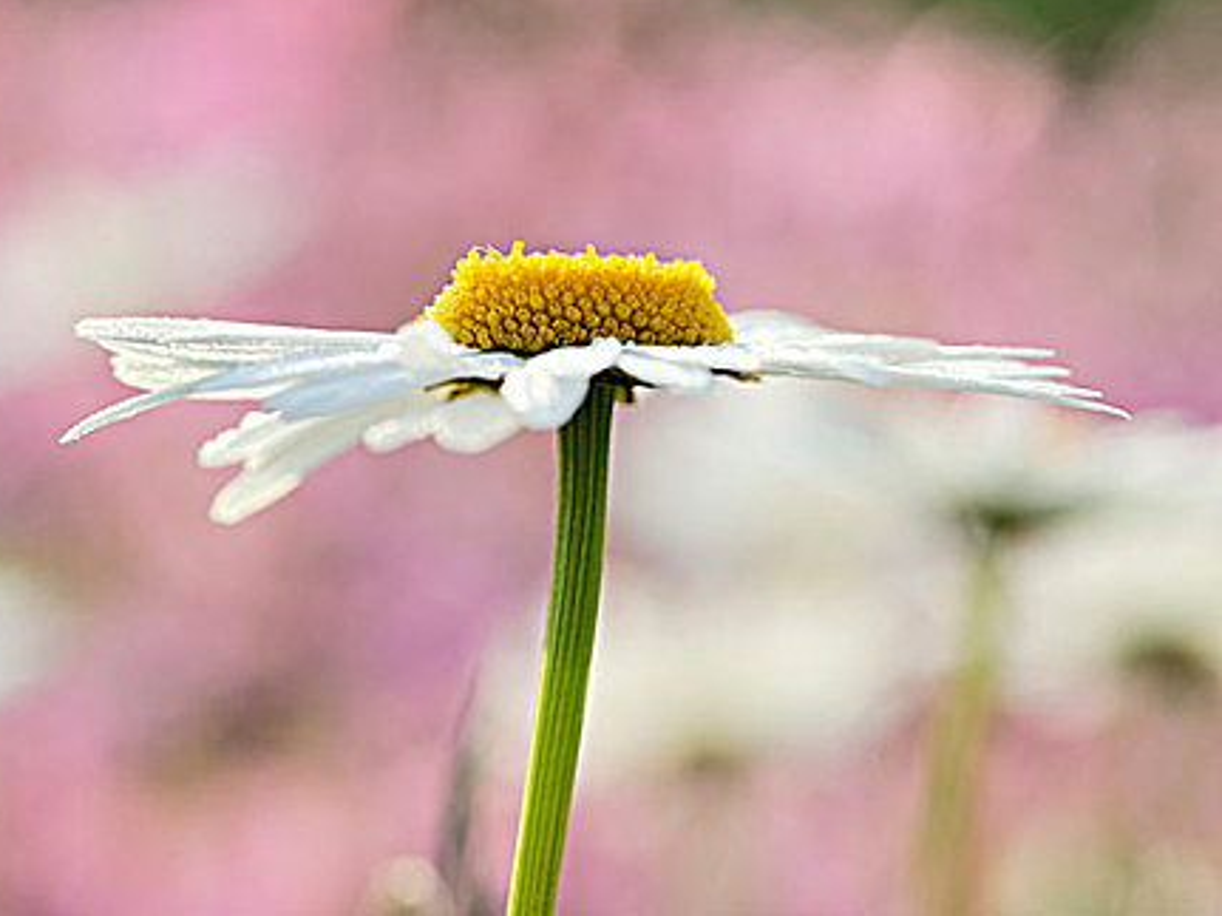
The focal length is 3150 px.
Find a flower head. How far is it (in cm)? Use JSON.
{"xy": [506, 364], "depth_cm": 16.5}
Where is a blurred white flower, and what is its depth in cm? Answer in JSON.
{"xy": [721, 679], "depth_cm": 30.7}
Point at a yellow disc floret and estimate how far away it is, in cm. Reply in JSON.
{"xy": [576, 302], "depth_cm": 17.5}
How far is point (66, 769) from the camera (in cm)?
32.7
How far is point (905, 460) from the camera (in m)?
0.270
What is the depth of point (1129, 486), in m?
0.257
